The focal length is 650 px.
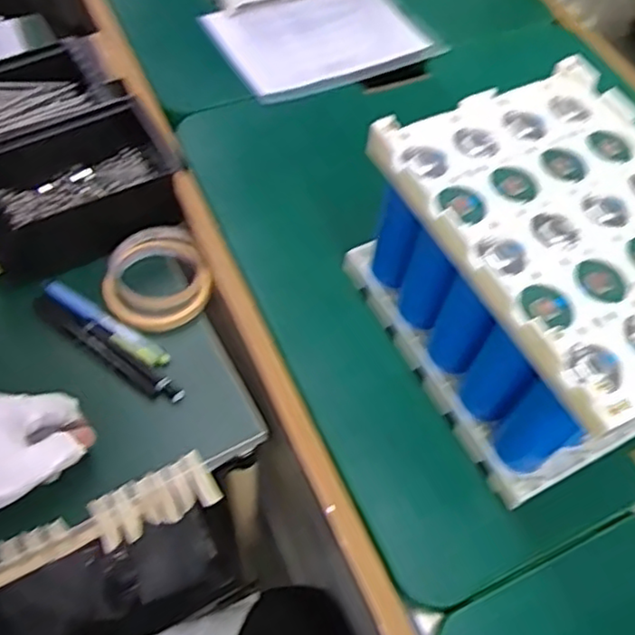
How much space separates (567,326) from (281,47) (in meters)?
0.516

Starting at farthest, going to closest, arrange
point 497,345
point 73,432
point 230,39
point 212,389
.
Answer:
1. point 230,39
2. point 212,389
3. point 73,432
4. point 497,345

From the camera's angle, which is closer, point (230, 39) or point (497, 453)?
point (497, 453)

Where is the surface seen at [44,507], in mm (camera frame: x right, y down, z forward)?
(-200, 140, 474)

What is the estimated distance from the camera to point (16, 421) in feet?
1.412

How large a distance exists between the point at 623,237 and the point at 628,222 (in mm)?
15

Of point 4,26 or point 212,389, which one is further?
point 4,26

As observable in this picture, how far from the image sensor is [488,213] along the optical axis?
0.406 m

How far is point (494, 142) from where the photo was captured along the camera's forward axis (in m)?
0.441

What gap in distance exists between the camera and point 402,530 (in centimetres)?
45.7

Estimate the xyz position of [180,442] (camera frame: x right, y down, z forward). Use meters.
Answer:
(-0.108, 0.099, 0.510)

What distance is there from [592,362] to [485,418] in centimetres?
12.6

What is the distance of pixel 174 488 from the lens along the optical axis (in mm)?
490

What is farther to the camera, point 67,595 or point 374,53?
point 67,595

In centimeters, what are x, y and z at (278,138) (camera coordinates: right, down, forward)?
(-4.0, -18.1, 65.5)

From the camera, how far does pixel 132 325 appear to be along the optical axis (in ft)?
1.828

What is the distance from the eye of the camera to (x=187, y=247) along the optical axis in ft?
1.988

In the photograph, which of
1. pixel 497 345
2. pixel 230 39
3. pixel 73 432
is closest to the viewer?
pixel 497 345

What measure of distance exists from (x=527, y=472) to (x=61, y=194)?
0.484 m

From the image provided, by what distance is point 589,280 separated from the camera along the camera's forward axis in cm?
38.6

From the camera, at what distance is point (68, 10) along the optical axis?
0.905 m

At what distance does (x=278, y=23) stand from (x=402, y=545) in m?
0.584

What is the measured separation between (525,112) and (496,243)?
4.94 inches
